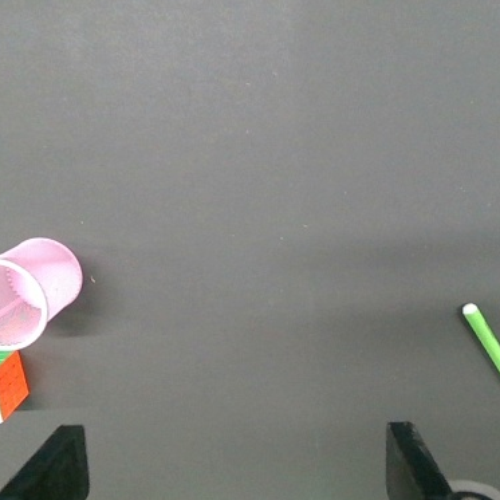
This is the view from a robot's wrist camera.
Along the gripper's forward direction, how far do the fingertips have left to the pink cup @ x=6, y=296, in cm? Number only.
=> 36.3
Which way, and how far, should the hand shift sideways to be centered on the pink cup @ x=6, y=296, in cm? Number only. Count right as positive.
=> -26.0
